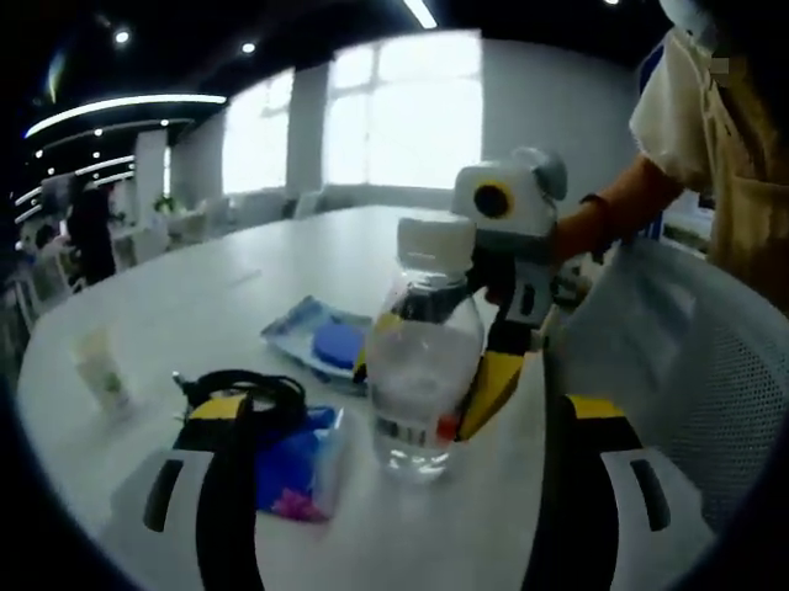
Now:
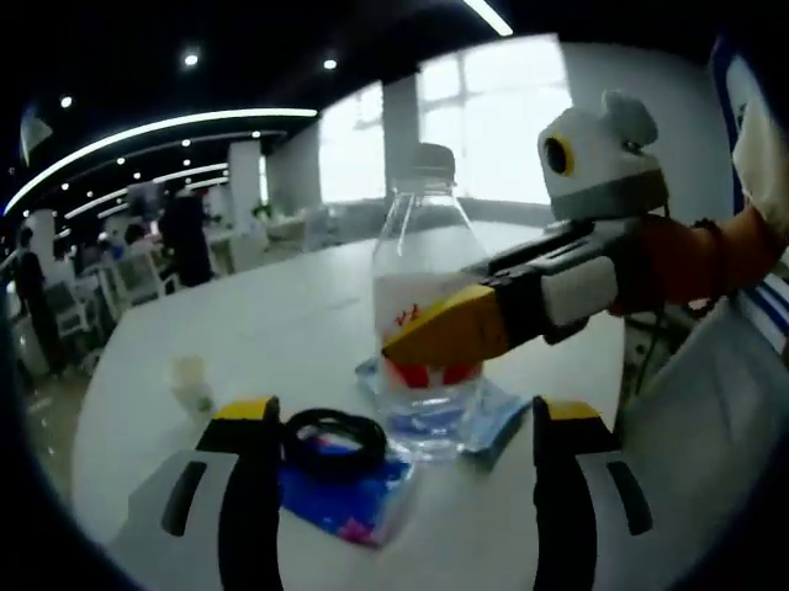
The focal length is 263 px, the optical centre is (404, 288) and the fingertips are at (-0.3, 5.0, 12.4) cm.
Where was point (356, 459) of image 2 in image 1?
[275, 415]
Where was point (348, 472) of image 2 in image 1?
[266, 432]
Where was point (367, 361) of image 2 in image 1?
[274, 323]
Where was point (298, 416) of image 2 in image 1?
[206, 380]
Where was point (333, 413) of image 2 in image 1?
[245, 374]
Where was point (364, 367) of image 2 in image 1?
[271, 329]
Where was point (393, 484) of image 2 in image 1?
[322, 433]
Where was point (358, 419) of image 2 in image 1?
[273, 379]
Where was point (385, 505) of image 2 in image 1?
[320, 463]
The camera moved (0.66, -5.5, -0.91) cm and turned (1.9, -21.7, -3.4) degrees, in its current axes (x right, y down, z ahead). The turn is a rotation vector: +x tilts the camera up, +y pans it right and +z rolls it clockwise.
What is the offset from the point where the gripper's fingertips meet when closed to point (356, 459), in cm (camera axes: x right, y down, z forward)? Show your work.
In image 1: (275, 415)
Lens distortion: too large to triangulate
Depth by eye ≈ 19.2 cm
Right of the camera ≈ -4.2 cm
Down from the camera ≈ 15.1 cm
Offset = (right, down, depth) - fingertips = (-4.2, 15.1, 19.2) - (-0.3, 5.0, 12.4) = (-3.9, 10.1, 6.8) cm
If I closed now, would that point be between the fingertips? no
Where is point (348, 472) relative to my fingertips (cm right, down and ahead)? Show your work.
In image 1: (266, 432)
Lens distortion: too large to triangulate
Depth by eye ≈ 17.8 cm
Right of the camera ≈ -4.8 cm
Down from the camera ≈ 15.5 cm
Offset = (right, down, depth) - fingertips = (-4.8, 15.5, 17.8) - (-0.3, 5.0, 12.4) = (-4.5, 10.5, 5.4) cm
If I closed now, would that point be between the fingertips? no
